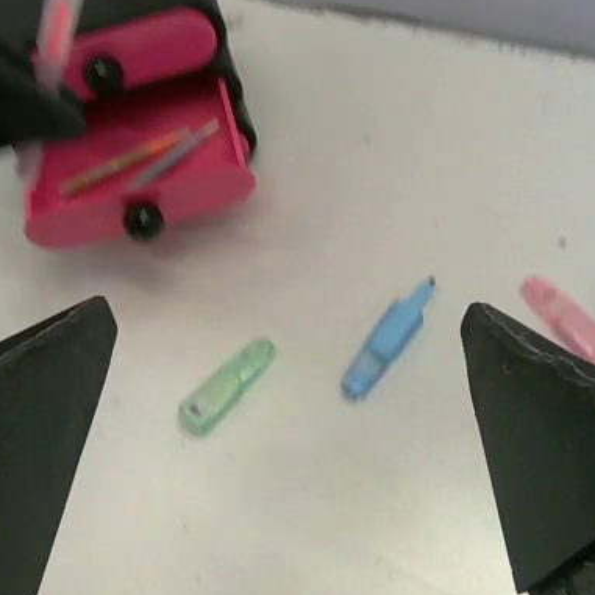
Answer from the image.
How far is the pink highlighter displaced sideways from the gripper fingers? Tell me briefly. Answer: The side-to-side move that centers the gripper on the pink highlighter is 20 cm right.
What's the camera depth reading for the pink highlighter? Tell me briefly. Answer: The pink highlighter lies at roughly 44 cm from the camera.
